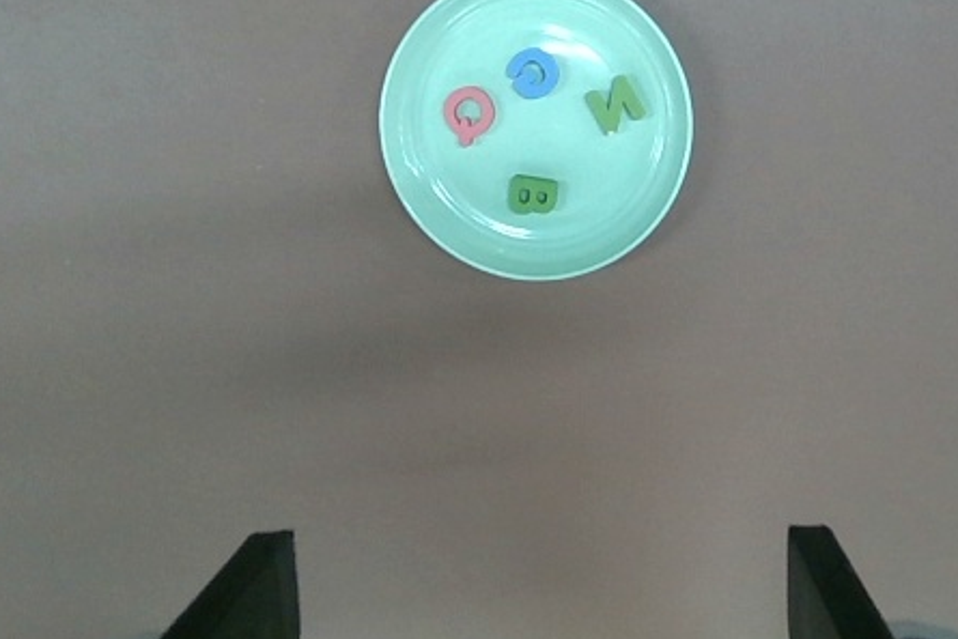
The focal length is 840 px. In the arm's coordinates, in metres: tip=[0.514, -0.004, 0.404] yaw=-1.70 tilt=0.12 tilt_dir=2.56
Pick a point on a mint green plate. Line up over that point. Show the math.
Mint green plate: pixel (537, 106)
Going straight down, the gripper lands at: (605, 195)
Offset right in the picture ≈ -0.044 m
Offset up in the picture ≈ 0.060 m
Picture right, in the arm's axes = (cos(yaw), sin(yaw)) = (cos(-1.70), sin(-1.70)) = (-0.129, -0.992)
Picture up, in the arm's axes = (-sin(yaw), cos(yaw)) = (0.992, -0.129)
Move = offset right · picture right + offset up · picture up = -0.044 · (-0.129, -0.992) + 0.060 · (0.992, -0.129) = (0.065, 0.036) m
Target = tip + move = (0.514, -0.004) + (0.065, 0.036) = (0.579, 0.032) m
Length of the move = √(0.065² + 0.036²) = 0.074 m
Lined up to begin with (within 0.02 m)? 0.074 ≥ 0.02, so no
